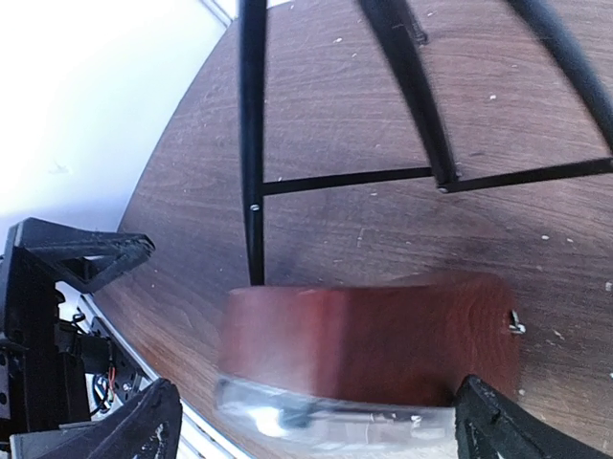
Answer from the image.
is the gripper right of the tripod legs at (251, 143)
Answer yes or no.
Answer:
Yes.
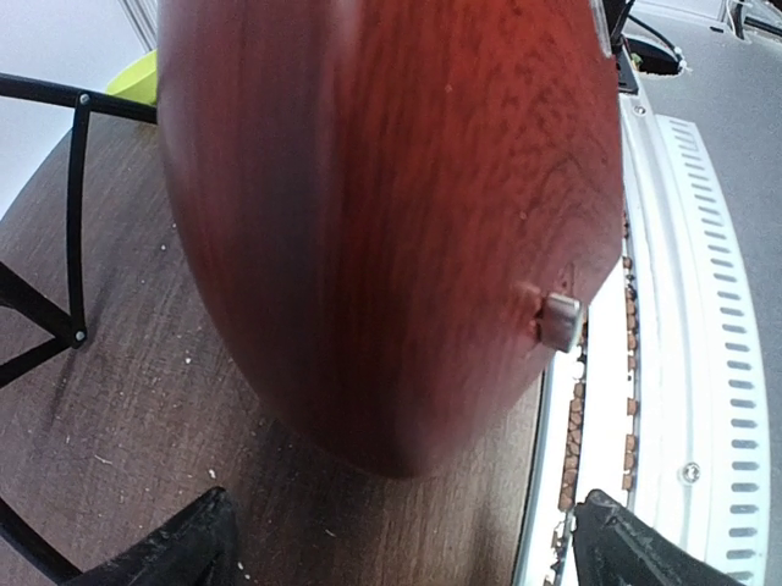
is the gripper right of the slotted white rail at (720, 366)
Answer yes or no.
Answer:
No.
